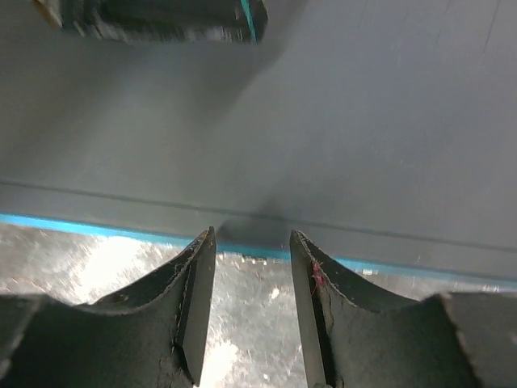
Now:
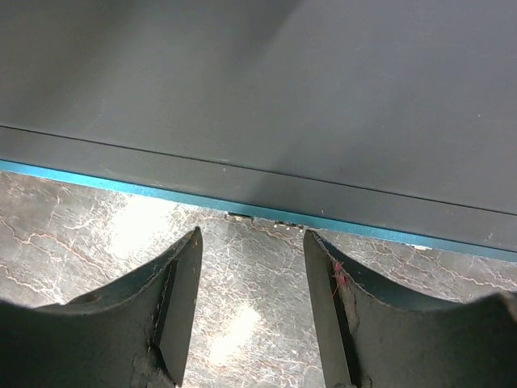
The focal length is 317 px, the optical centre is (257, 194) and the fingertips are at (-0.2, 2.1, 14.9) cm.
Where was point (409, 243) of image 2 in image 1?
[359, 269]
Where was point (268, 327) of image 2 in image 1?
[241, 355]
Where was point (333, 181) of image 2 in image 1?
[291, 220]
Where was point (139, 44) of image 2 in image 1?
[121, 108]
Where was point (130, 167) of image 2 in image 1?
[112, 213]
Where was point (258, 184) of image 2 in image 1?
[227, 225]
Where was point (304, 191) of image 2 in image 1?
[266, 230]
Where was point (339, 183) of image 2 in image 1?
[298, 222]
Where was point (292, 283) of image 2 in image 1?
[260, 312]
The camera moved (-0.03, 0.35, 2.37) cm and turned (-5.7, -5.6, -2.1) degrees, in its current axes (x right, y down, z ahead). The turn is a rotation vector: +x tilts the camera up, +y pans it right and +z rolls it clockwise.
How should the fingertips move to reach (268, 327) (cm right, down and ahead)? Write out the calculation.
Match in image 1: (241, 355)
Lens distortion: small
With the camera's turn undone = (241, 355) rotated by (5.7, 5.6, 2.1) degrees = (267, 317)
Shift in y = 317 - 327 = -10 px
Pixels from centre = 317 - 194 = 123 px
Depth = (focal length · move down - pixels from centre · move ahead) / shift = (317 · 0.35 - 123 · 2.37) / (-10) = (110.95 - 291.51) / (-10) = -180.56 / (-10) = 18.1 cm
Right of the camera = (x - centre x) · depth / focal length = (268 - 257) · 18.1 / 317 = 0.6 cm
Down from the camera = (y - centre y) · depth / focal length = (327 - 194) · 18.1 / 317 = 7.6 cm
From the fingertips = (right, down, depth) - fingertips = (0.6, 7.6, 18.1) - (-0.2, 2.1, 14.9) = (0.8, 5.5, 3.2) cm
Would closing now pinch that exact spot? no
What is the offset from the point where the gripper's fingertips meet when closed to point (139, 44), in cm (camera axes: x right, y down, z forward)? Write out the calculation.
Match in image 1: (121, 108)
Lens distortion: small
With the camera's turn undone = (121, 108) rotated by (5.7, 5.6, 2.1) degrees = (156, 72)
Shift in y = 72 - 44 = 28 px
Pixels from centre = 72 - 194 = -122 px
Depth = (focal length · move down - pixels from centre · move ahead) / shift = (317 · 0.35 - (-122) · 2.37) / 28 = (110.95 - (-289.14)) / 28 = 400.09 / 28 = 14.3 cm
Right of the camera = (x - centre x) · depth / focal length = (139 - 257) · 14.3 / 317 = -5.3 cm
Down from the camera = (y - centre y) · depth / focal length = (44 - 194) · 14.3 / 317 = -6.8 cm
From the fingertips = (right, down, depth) - fingertips = (-5.3, -6.8, 14.3) - (-0.2, 2.1, 14.9) = (-5.1, -8.9, -0.6) cm
Would closing now pinch that exact spot? no
